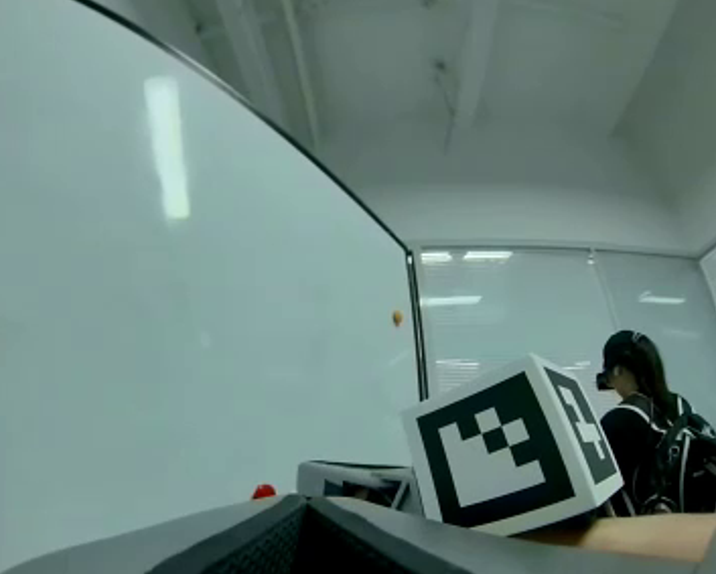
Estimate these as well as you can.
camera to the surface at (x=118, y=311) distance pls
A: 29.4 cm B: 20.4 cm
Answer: B: 20.4 cm
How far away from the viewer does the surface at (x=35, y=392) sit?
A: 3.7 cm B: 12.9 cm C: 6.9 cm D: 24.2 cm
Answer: B: 12.9 cm
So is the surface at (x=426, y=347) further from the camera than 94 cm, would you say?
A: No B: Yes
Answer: B: Yes
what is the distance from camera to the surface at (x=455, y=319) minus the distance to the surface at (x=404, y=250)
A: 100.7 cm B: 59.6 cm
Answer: A: 100.7 cm
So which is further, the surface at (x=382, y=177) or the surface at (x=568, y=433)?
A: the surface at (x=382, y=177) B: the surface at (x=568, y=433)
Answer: A: the surface at (x=382, y=177)
